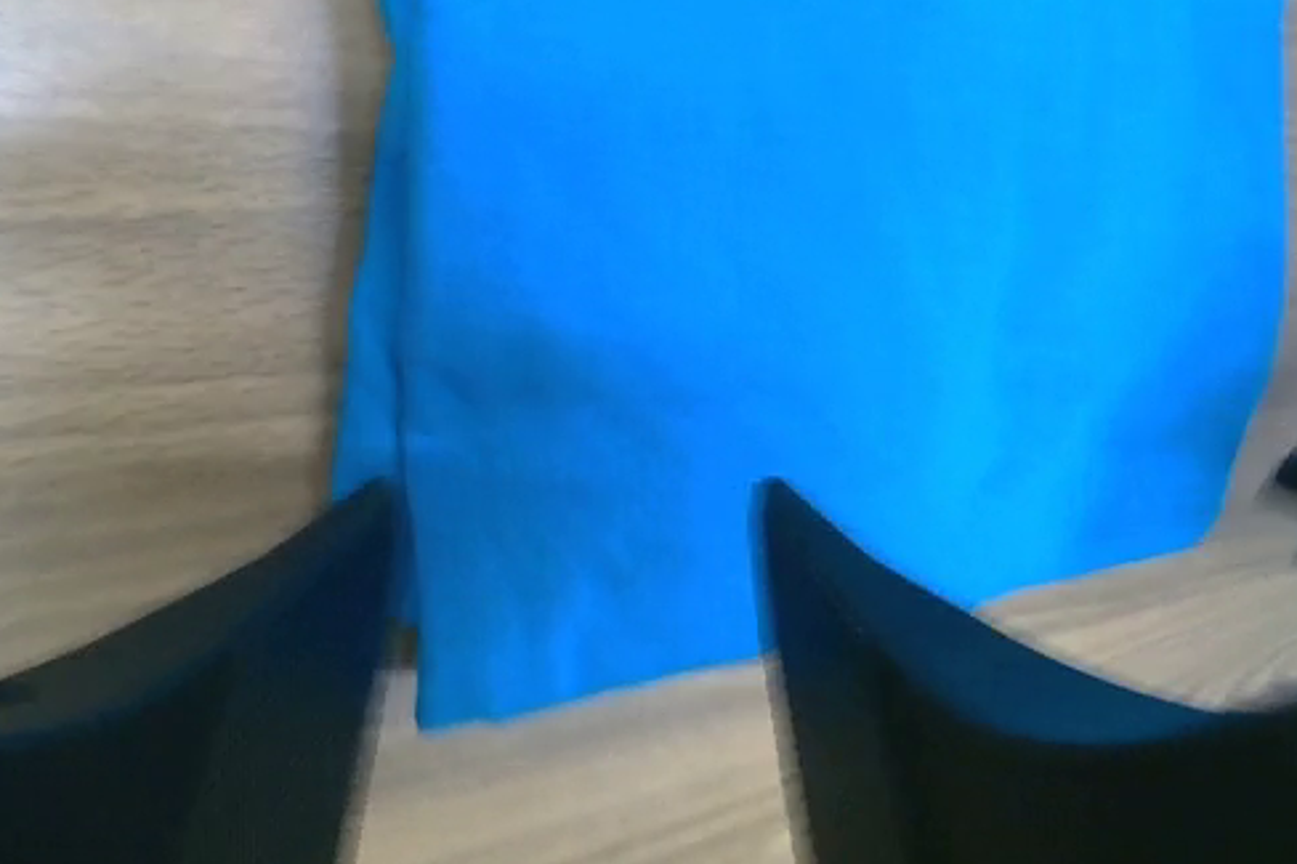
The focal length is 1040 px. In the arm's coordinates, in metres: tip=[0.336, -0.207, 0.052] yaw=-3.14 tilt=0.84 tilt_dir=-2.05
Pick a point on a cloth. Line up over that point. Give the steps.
Cloth: at (830, 147)
Spot straight below the gripper: (482, 435)
Error right in the picture ≈ 0.070 m
Error up in the picture ≈ 0.051 m
Picture right, in the arm's axes = (cos(yaw), sin(yaw)) = (cos(-3.14), sin(-3.14)) = (-1.000, -0.002)
Picture up, in the arm's axes = (-sin(yaw), cos(yaw)) = (0.002, -1.000)
Move = error right * picture right + error up * picture up = 0.070 * (-1.000, -0.002) + 0.051 * (0.002, -1.000) = (-0.070, -0.051) m
Goal = tip + move = (0.336, -0.207) + (-0.070, -0.051) = (0.266, -0.258) m
Distance to move = sqrt((-0.070)^2 + (-0.051)^2) = 0.087 m
Lined up to begin with (within 0.02 m)? 0.087 >= 0.02, so no
